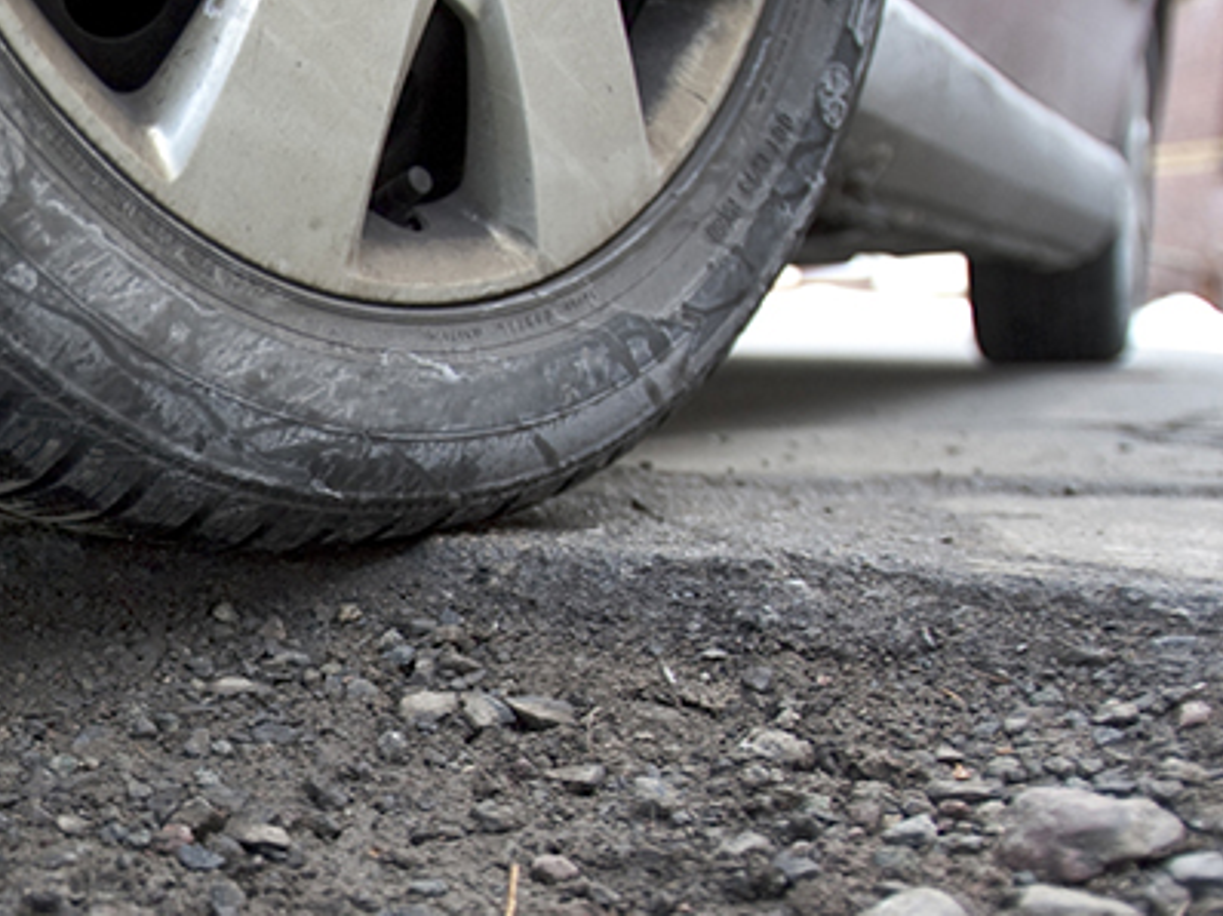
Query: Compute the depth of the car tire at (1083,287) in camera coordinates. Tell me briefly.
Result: The range from the camera to the car tire at (1083,287) is 183.1cm.
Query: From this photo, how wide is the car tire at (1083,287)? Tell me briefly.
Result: The car tire at (1083,287) is approximately 20.8cm in width.
